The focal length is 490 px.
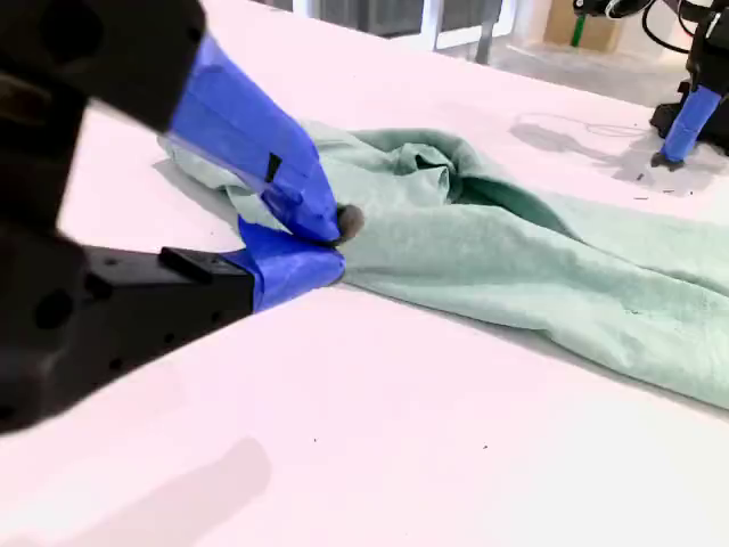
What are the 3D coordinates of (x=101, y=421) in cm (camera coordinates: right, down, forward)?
(-8.3, 5.0, 14.6)

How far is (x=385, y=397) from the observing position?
0.163 m

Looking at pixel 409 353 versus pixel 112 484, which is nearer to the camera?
pixel 112 484

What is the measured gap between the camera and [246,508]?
12.8 cm

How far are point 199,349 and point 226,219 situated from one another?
0.326 ft

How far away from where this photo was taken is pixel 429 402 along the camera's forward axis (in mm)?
163

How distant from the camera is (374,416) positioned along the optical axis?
0.156 m

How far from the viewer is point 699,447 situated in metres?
0.160

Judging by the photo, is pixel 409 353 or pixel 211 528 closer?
pixel 211 528

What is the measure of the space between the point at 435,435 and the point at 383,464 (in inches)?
0.77

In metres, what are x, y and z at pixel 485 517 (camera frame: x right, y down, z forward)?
(0.025, 0.074, 0.133)

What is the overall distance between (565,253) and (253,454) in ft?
0.475

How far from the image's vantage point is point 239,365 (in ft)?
0.552

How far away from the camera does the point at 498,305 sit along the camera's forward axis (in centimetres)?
19.9

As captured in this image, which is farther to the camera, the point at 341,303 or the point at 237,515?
the point at 341,303

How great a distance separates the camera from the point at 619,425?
6.45 inches

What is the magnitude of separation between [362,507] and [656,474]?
8.9 cm

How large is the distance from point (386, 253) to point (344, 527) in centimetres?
11.5

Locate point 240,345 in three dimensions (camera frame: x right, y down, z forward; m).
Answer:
(-0.053, 0.032, 0.176)

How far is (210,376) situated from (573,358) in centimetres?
13.1

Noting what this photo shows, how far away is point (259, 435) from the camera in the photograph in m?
0.146
